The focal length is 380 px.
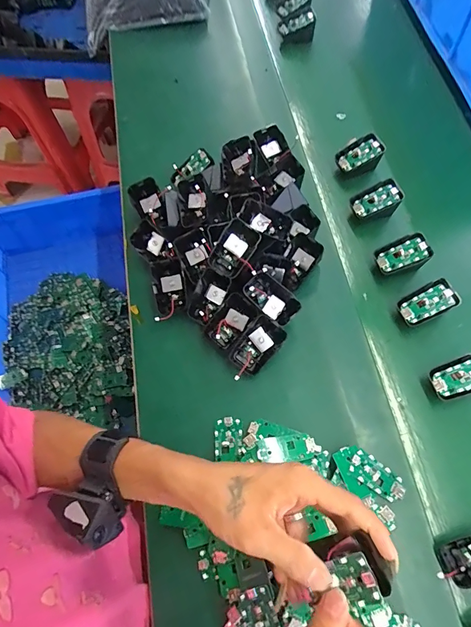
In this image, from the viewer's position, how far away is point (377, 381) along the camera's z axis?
0.450 m

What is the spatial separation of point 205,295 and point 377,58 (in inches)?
31.39

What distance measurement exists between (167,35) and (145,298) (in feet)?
2.017

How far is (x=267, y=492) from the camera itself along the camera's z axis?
0.255 metres

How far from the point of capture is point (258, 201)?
51.9 cm

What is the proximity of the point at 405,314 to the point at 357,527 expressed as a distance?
30.5cm

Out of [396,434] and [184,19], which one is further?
[184,19]

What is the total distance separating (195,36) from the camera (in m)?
0.789

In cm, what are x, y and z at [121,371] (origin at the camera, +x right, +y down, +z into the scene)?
(-25.1, 13.2, 83.8)

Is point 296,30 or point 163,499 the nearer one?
point 163,499

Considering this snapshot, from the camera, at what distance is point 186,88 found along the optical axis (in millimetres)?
750

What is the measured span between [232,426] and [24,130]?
5.978ft

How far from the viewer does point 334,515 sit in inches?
9.73

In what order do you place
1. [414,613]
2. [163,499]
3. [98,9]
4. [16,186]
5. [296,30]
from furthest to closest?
[16,186]
[98,9]
[296,30]
[414,613]
[163,499]

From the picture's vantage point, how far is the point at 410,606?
0.332m

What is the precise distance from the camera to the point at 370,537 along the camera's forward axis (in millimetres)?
239

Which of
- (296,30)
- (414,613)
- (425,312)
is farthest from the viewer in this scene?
(296,30)

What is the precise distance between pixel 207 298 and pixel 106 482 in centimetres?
26.1

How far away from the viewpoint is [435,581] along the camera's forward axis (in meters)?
0.342

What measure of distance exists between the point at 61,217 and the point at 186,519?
0.858 m

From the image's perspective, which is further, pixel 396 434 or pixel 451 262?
pixel 451 262

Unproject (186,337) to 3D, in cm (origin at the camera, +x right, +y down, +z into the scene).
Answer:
(-6.3, 3.4, 48.9)

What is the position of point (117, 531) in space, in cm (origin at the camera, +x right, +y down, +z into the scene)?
(-9.4, 17.4, 29.1)
